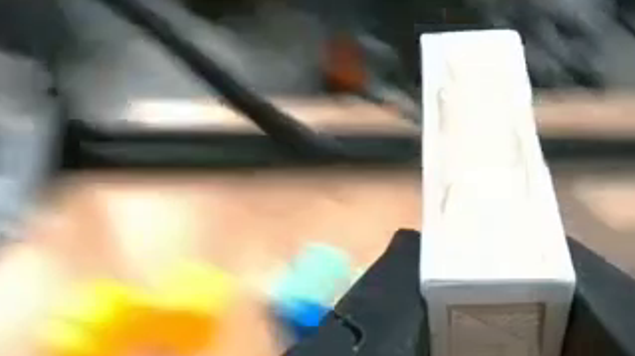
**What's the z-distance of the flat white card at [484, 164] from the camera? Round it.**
Its depth is about 0.09 metres.

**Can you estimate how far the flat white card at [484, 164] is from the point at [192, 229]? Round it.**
Roughly 0.47 metres in a straight line.

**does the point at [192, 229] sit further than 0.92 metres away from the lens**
no

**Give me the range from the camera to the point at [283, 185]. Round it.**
The camera is 0.60 metres from the point at [283, 185].

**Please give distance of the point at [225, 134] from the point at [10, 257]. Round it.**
It comes to 0.23 metres.

